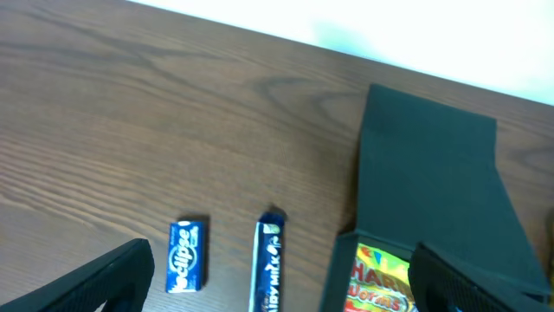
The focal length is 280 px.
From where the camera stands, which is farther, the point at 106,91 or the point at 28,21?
the point at 28,21

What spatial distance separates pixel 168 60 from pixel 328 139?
274 mm

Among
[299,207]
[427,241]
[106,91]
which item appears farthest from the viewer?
[106,91]

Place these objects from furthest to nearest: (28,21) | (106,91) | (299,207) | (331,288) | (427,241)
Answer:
(28,21)
(106,91)
(299,207)
(331,288)
(427,241)

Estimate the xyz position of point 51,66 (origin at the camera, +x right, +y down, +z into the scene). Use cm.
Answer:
(-34.4, -13.6, 41.9)

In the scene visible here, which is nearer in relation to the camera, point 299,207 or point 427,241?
point 427,241

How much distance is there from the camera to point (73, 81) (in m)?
0.413

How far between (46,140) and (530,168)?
2.252ft

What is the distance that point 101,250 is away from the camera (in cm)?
34.1

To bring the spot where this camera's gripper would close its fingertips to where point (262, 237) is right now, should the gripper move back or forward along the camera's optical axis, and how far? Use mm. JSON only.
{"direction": "forward", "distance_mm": 236}

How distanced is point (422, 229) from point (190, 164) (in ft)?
0.962

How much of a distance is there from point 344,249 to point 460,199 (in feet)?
0.513

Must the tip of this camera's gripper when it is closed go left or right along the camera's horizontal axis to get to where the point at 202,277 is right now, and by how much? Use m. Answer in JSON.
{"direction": "left", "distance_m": 0.088}

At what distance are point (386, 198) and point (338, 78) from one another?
0.208 m

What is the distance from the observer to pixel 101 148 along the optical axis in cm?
38.2

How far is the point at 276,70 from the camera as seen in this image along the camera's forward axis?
436 mm

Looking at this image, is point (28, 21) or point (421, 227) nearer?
point (421, 227)

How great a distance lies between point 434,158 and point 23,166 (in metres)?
0.556

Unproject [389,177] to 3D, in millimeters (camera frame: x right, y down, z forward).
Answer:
(136, 25, 345)

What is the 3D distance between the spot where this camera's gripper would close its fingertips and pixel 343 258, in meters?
0.248

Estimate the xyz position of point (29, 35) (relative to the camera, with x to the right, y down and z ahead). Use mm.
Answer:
(-390, -188, 435)

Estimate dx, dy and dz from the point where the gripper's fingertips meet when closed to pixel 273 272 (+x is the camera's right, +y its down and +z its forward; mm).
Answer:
(-6, 98, 223)

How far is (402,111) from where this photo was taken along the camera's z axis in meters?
0.422

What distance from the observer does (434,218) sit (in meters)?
0.311

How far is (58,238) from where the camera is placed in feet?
1.124

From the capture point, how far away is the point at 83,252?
33.9cm

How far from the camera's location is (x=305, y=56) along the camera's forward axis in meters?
0.448
